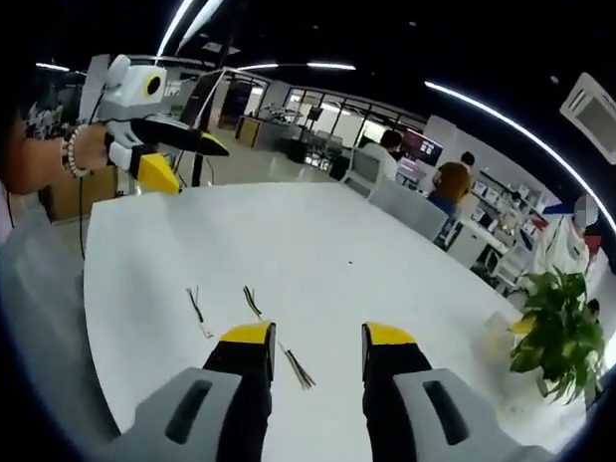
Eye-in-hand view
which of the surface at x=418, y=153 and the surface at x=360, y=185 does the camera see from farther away the surface at x=418, y=153
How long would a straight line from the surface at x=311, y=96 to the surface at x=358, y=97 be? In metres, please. 1.43m
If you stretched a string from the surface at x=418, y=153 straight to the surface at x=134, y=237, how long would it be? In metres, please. 3.35m
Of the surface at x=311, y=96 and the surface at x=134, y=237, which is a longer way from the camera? the surface at x=311, y=96
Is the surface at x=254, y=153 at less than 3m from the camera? nope
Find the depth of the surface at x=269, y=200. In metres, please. 0.71m
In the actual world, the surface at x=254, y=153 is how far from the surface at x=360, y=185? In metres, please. 2.97m
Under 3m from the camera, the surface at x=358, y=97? nope
